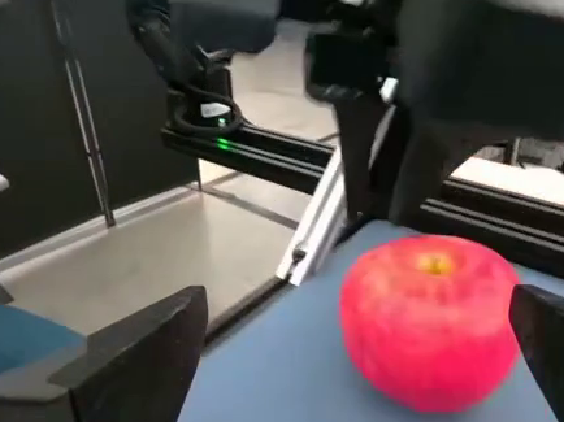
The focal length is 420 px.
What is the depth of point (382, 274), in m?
0.162
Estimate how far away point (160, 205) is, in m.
2.136
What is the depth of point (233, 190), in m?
2.312
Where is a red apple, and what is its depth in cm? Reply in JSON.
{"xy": [426, 287], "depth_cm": 15.2}
